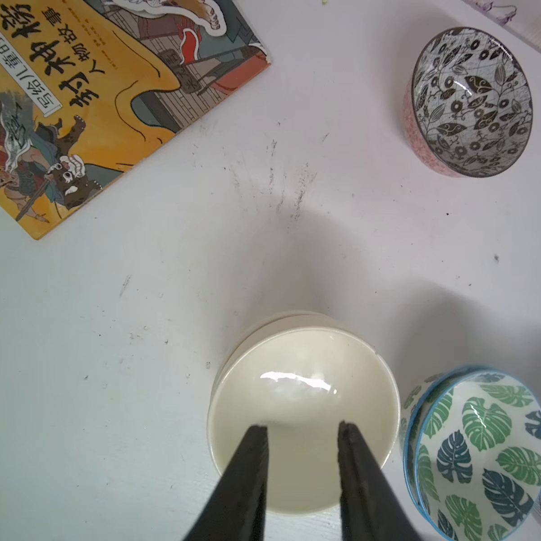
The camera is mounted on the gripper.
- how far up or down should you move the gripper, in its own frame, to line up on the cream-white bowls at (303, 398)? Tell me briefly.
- Move 0.093 m down.
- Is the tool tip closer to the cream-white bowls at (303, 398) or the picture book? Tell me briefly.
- It's the cream-white bowls that's closer.
